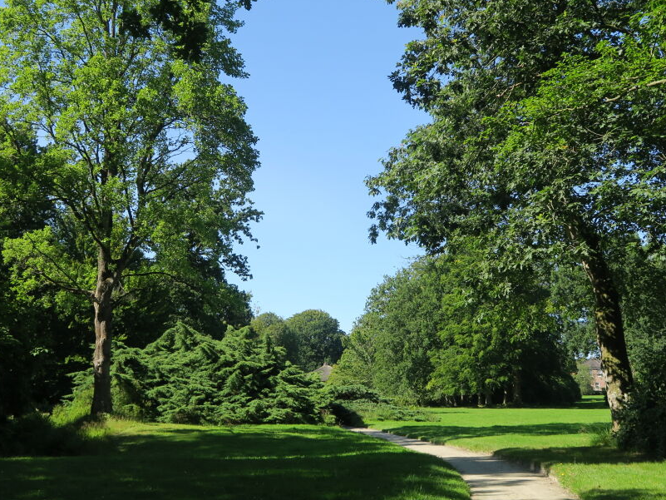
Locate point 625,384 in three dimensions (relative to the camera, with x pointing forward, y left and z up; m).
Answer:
(17.95, -7.85, -3.60)

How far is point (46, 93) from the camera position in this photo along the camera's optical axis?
2367 cm

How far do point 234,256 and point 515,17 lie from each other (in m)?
16.4

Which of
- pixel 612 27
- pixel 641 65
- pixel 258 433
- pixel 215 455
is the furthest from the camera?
pixel 258 433

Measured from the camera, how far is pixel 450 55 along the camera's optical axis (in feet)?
53.7

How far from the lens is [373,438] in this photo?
2274 centimetres

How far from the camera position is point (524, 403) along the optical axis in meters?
63.5

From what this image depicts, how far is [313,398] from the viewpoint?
101ft

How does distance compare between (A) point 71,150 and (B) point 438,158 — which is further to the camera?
(A) point 71,150

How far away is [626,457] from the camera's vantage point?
15343mm

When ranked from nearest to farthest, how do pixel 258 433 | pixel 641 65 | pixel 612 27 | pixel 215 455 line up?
pixel 641 65, pixel 612 27, pixel 215 455, pixel 258 433

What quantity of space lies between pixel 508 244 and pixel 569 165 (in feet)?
7.30

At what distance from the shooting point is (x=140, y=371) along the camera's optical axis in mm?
31149

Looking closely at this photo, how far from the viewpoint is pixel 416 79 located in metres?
19.4

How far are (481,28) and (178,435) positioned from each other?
16.0m

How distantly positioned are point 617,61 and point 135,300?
28.4 m

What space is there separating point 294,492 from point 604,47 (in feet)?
30.4

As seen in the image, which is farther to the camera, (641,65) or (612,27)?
(612,27)

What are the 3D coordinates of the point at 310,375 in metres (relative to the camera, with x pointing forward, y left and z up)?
(32.28, 1.04, -5.92)

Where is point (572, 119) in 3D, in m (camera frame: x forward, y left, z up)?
(13.07, -4.77, 2.60)

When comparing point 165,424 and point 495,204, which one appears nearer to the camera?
point 495,204

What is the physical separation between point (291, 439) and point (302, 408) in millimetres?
8646

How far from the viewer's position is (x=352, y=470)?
1313 cm
